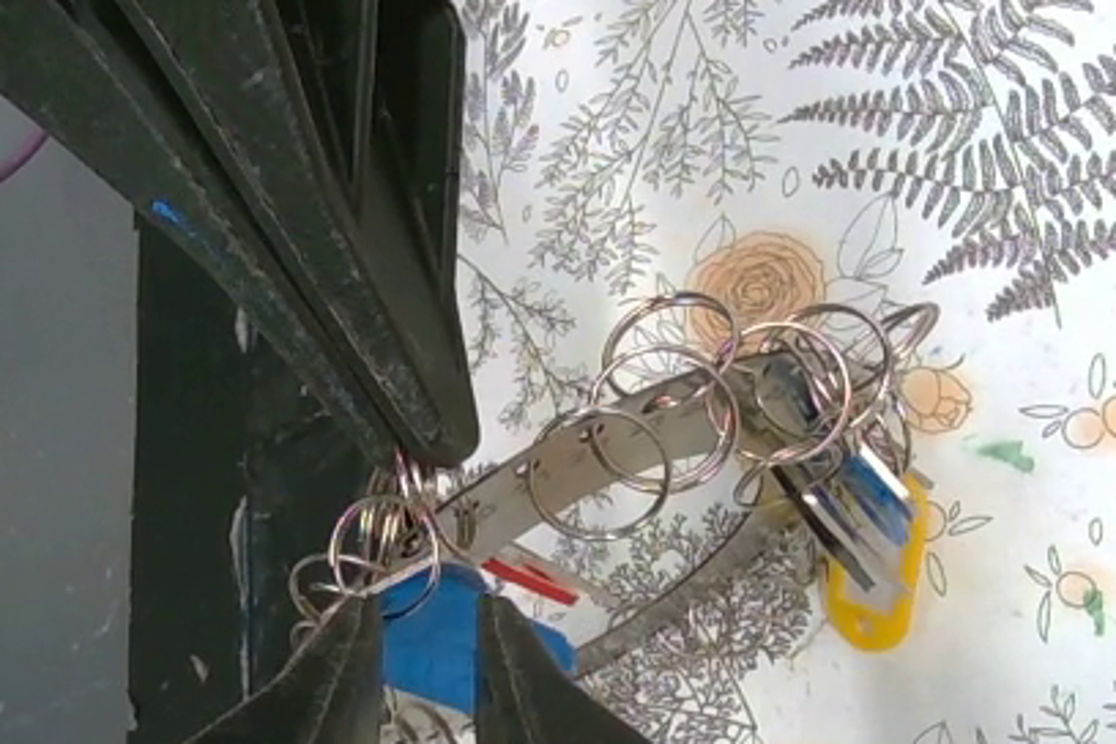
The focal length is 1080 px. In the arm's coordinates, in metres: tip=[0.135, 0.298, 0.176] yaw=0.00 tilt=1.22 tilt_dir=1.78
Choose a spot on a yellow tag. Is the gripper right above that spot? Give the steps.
Yellow tag: pixel (868, 630)
Spot straight below the gripper: (444, 628)
Offset right in the image ≈ 0.037 m
Offset up in the image ≈ 0.018 m
Image right, in the arm's axes = (cos(yaw), sin(yaw)) = (cos(0.00), sin(0.00)) = (1.000, 0.000)
Image up, in the arm's axes = (-sin(yaw), cos(yaw)) = (0.000, 1.000)
Move = offset right · image right + offset up · image up = 0.037 · (1.000, 0.000) + 0.018 · (0.000, 1.000) = (0.037, 0.018) m
New position = tip + move = (0.135, 0.298) + (0.037, 0.018) = (0.172, 0.316) m
Length of the move = √(0.037² + 0.018²) = 0.041 m
Lined up (within 0.02 m)? 0.041 ≥ 0.02, so no
